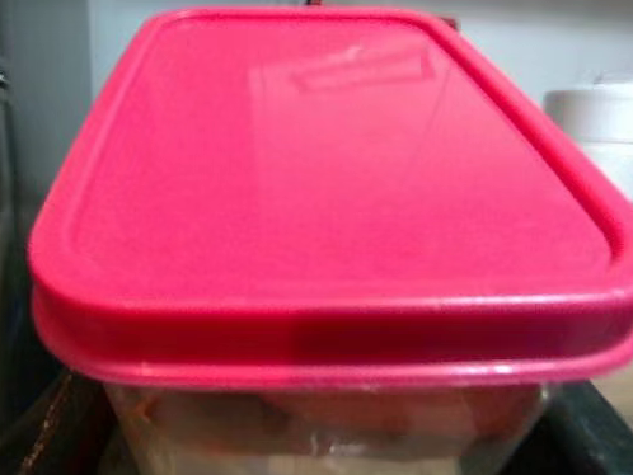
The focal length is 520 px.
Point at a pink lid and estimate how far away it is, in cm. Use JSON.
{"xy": [310, 197], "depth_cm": 5.8}
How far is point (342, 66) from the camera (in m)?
0.081
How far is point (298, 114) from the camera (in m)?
0.071
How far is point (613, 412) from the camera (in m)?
0.061
